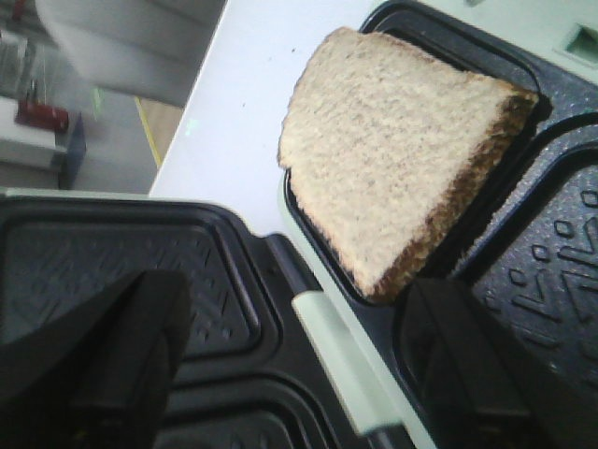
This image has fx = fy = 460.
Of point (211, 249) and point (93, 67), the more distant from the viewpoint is point (93, 67).
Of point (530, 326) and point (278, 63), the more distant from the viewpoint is point (278, 63).
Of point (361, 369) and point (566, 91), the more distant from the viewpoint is point (361, 369).
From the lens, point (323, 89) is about 26.1 cm away.
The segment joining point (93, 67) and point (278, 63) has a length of 82.0 cm.
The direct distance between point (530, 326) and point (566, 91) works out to 8.5 cm.
